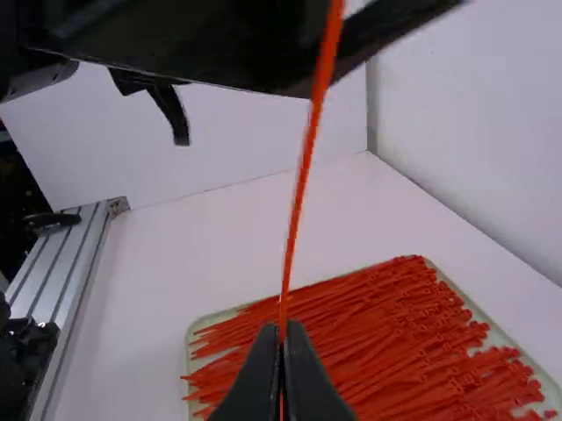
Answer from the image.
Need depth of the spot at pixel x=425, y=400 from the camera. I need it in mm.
346 mm
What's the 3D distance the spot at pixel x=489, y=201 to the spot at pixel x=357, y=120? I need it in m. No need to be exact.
0.39 m
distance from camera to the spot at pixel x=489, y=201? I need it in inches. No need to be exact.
23 in
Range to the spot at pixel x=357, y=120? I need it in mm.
858 mm
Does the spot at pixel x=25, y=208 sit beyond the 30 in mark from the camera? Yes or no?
yes
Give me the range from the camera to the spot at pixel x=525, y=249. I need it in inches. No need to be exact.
21 in
